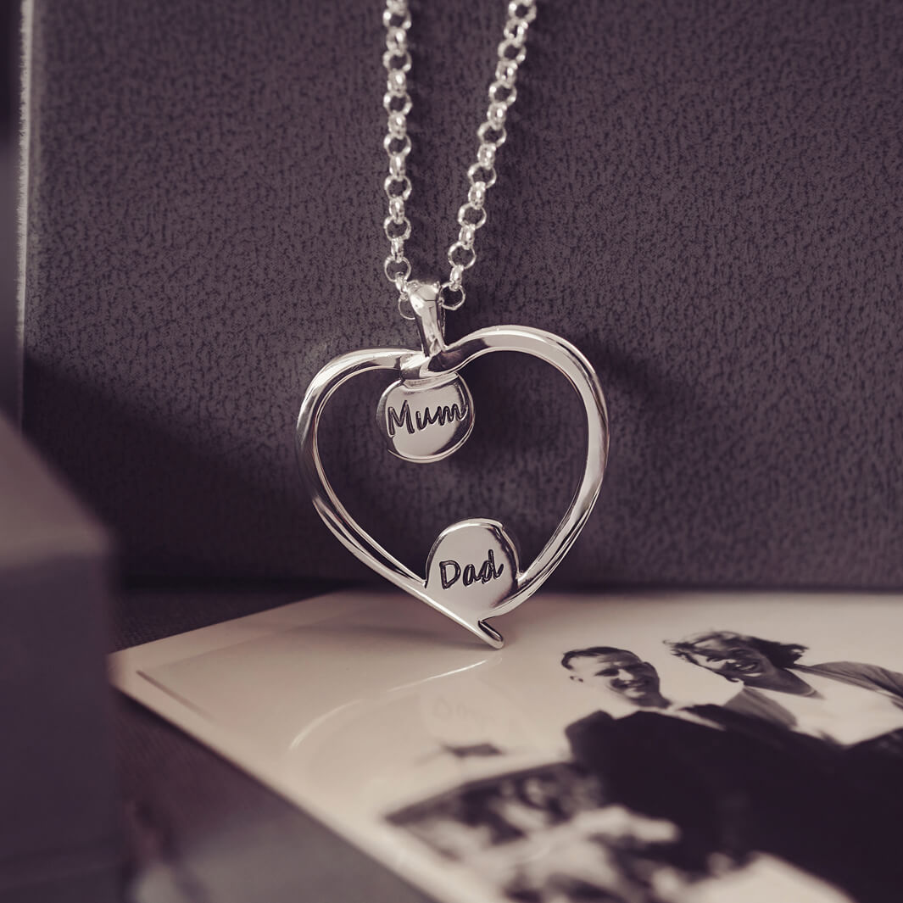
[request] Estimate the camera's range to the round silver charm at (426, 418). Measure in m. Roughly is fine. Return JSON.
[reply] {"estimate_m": 0.11}
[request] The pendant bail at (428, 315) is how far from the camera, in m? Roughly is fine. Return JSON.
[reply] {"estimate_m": 0.11}
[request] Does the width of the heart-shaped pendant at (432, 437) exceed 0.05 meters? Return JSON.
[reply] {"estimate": false}
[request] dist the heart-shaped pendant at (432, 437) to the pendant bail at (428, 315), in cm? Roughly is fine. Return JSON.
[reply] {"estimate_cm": 1}
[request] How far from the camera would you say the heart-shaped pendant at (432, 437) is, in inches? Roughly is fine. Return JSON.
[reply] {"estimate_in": 5}
